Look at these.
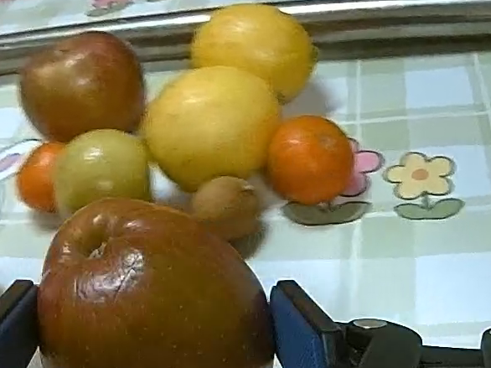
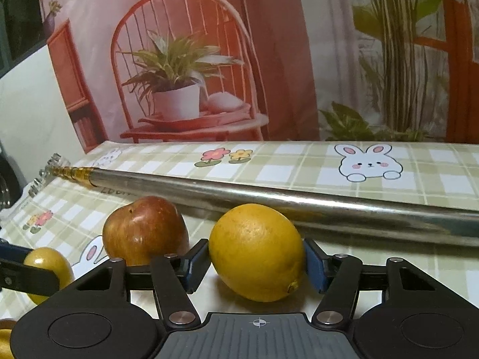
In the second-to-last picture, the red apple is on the left.
